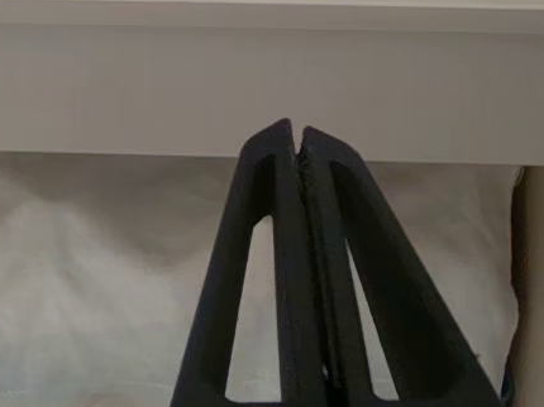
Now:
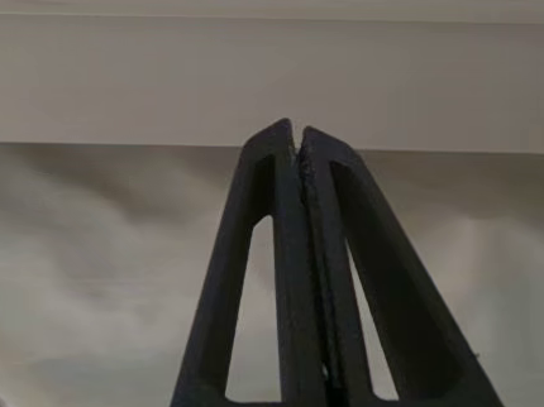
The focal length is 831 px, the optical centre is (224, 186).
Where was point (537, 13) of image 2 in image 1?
[200, 18]
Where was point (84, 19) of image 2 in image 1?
out of view
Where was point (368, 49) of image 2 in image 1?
[46, 55]
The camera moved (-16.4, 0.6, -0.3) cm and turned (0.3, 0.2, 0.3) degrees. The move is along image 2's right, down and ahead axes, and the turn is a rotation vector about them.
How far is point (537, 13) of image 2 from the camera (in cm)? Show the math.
Same point in image 1: (200, 18)
Lens distortion: small
Without the rotation = (200, 18) rotated by (-0.3, -0.2, -0.3) degrees = (196, 23)
Parallax in x = 196 - 537 = -341 px
Pixels from centre = 196 - 224 = -28 px
Depth = (focal length * move right - pixels from centre * move ahead) / parallax = (831 * (-16.4) - (-28) * (-0.3)) / (-341) = (-13628.4 - 8.4) / (-341) = -13636.8 / (-341) = 40.0 cm
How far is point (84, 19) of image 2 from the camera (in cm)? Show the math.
Same point in image 1: out of view, so can't triangulate
Depth ≈ 41.7 cm
